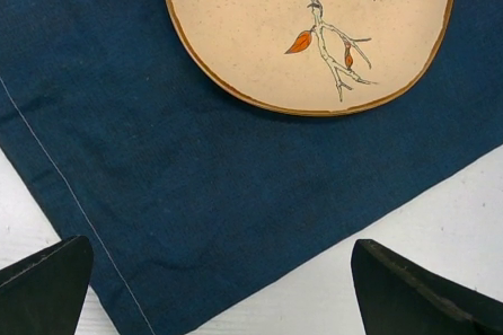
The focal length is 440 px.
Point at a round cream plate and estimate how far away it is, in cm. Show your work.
Pixel: (305, 15)
Opposite edges: (171, 17), (448, 17)
Apparent span = 448 - 171 = 277 px
Actual span ~ 18.5 cm
Depth = focal length * actual span / apparent span = 440 * 18.5 / 277 = 29.4 cm
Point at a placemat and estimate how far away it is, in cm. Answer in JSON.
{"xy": [141, 212], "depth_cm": 28.5}
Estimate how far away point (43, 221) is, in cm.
27.8
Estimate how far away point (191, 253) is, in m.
0.292
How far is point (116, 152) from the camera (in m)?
0.281
